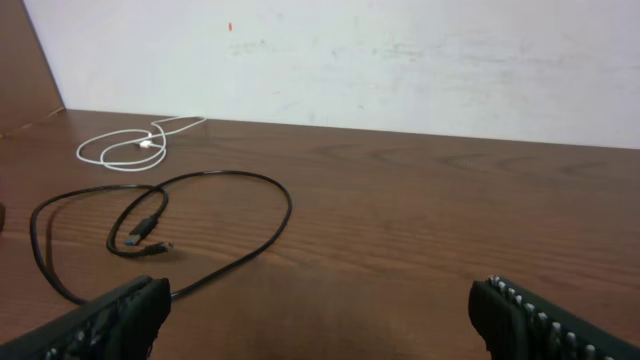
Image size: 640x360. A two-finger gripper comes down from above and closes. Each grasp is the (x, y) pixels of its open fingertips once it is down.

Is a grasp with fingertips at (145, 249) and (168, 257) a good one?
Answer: No

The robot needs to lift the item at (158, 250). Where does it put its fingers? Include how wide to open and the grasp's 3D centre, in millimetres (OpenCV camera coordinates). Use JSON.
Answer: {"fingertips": [[148, 265], [170, 240]], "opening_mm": 35, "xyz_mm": [-161, 72, 320]}

